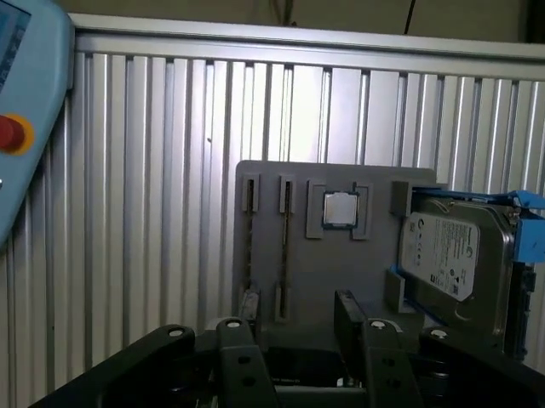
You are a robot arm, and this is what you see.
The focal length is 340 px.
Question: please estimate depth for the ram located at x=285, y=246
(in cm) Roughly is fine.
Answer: The ram located at x=285, y=246 is at a depth of 34 centimetres.

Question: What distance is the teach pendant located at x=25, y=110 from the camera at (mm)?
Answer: The depth of the teach pendant located at x=25, y=110 is 301 millimetres.

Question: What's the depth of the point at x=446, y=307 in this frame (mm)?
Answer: From the viewpoint of this photo, the point at x=446, y=307 is 261 millimetres away.

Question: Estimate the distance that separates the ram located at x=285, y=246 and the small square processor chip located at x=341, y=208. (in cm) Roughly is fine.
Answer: A straight line from the ram located at x=285, y=246 to the small square processor chip located at x=341, y=208 would be 7 centimetres long.

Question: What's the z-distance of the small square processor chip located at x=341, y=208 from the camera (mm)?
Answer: The distance from the camera to the small square processor chip located at x=341, y=208 is 332 millimetres.

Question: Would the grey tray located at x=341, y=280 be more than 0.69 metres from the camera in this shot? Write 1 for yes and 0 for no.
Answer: 0

